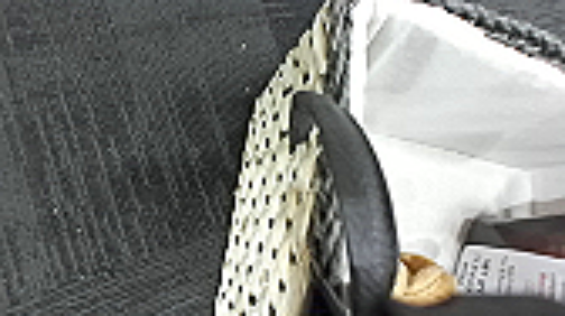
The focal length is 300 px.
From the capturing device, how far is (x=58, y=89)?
0.27 meters

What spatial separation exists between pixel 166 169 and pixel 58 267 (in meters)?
0.11

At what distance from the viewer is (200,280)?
270mm

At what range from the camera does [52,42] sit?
0.27m

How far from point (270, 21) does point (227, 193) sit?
210 millimetres

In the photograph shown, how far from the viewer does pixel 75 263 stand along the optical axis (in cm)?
24.7

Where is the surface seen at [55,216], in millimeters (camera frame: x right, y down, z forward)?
(-185, 42, 248)

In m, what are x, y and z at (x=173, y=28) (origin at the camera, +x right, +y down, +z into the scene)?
(-0.109, -0.143, 0.311)

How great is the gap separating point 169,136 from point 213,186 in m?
0.06

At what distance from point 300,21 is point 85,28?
0.23 m

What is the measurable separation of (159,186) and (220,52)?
154 millimetres

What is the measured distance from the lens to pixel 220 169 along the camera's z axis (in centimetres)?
29.2

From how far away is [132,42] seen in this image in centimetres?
29.5

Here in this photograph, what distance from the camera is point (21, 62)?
0.857ft

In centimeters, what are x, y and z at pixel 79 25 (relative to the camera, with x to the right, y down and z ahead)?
(-18.8, -13.3, 28.2)

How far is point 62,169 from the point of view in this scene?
0.838 feet

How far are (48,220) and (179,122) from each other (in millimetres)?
136

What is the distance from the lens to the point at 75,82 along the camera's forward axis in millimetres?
272
